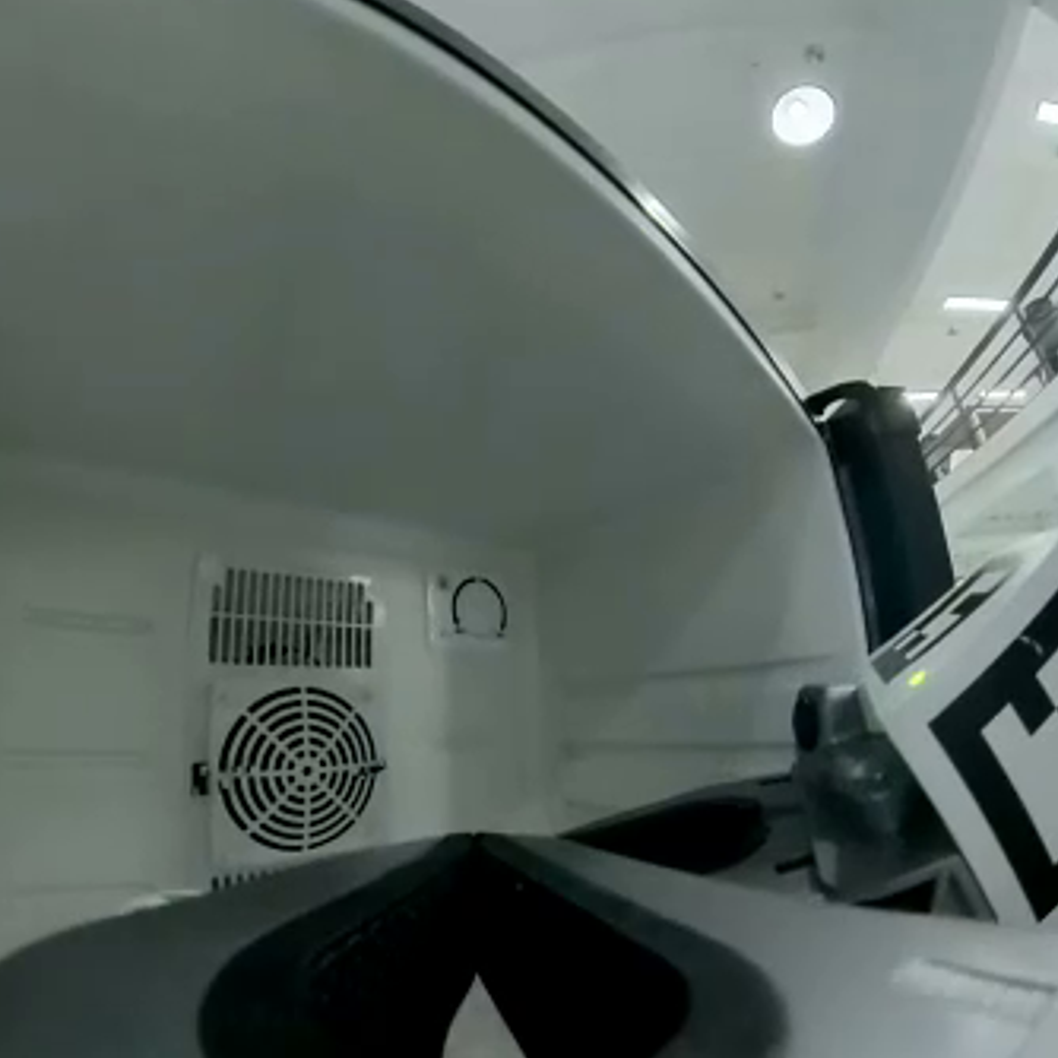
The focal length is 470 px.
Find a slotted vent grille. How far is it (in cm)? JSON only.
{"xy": [267, 616], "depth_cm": 22.9}
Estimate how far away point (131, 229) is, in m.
0.08
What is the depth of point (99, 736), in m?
0.17
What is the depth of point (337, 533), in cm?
26.1
